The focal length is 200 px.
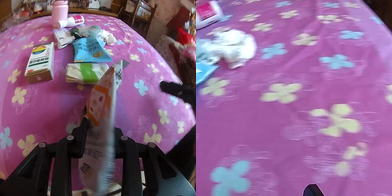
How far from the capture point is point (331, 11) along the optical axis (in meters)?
0.40

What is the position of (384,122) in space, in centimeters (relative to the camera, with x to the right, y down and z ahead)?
(9.9, 2.1, 19.7)

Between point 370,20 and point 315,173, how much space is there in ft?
1.14

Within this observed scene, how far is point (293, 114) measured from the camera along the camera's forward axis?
20.6cm

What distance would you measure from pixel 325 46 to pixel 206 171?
23.7 cm

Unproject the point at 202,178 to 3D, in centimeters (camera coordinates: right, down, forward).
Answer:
(-8.2, 7.3, 15.5)

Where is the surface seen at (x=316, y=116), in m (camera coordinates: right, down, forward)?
(0.023, 0.018, 0.203)

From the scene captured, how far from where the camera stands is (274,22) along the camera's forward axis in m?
0.37

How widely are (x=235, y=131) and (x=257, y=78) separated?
8.2 cm

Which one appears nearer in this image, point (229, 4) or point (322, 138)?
point (322, 138)

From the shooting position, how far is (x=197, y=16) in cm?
35.9

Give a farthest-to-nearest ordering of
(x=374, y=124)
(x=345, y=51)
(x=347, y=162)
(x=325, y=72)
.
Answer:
(x=345, y=51), (x=325, y=72), (x=374, y=124), (x=347, y=162)

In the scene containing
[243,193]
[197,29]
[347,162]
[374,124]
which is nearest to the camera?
[243,193]

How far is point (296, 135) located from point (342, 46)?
0.18 meters

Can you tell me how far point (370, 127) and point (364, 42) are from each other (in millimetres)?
171

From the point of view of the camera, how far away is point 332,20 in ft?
1.20

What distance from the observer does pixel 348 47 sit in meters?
0.29

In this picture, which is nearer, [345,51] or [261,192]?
[261,192]

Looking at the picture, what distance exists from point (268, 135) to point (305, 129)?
1.43 inches

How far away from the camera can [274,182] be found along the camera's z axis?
0.507 feet

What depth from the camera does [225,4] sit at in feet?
1.62

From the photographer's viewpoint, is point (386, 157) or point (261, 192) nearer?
point (261, 192)

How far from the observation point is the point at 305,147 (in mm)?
178
